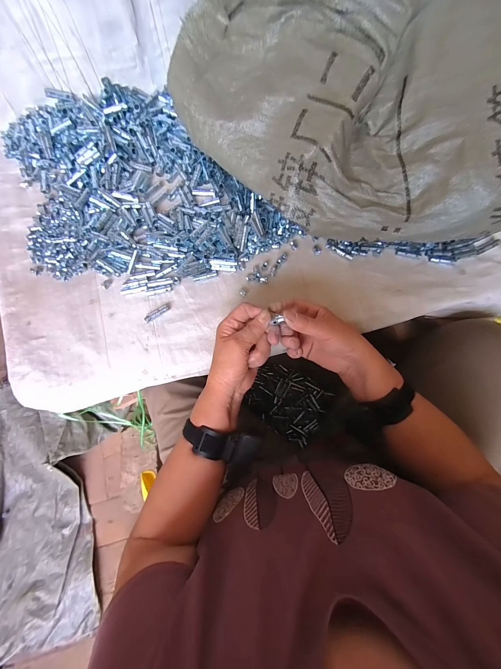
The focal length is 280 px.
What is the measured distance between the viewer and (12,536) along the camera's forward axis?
2.547 ft

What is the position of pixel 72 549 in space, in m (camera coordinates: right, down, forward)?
(-0.482, 0.584, 0.748)

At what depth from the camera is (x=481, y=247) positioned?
480 mm

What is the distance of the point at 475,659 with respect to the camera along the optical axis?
168mm

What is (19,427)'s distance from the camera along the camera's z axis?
80.7 cm

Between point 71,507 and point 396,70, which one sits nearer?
point 396,70

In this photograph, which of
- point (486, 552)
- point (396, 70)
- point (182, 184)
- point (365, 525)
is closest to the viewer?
point (486, 552)

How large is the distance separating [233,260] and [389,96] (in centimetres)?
30.9

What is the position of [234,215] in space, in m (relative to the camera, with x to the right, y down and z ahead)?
(-0.027, -0.204, 0.473)

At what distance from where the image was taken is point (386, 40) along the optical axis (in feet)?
1.14

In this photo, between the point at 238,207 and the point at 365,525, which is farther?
the point at 238,207

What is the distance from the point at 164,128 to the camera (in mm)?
507

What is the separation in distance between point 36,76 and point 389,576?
0.78 metres

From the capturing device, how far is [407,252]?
0.48m

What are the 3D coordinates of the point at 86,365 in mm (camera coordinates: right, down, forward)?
(-255, 48, 430)

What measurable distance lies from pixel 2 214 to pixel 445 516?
2.436ft

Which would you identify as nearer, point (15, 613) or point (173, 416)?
point (173, 416)

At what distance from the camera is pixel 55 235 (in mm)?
467

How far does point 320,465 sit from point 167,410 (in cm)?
29.9

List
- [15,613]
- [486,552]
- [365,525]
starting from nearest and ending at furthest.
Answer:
1. [486,552]
2. [365,525]
3. [15,613]

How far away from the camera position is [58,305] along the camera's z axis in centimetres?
45.3

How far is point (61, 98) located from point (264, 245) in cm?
42.0

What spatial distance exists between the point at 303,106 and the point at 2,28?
0.43 meters
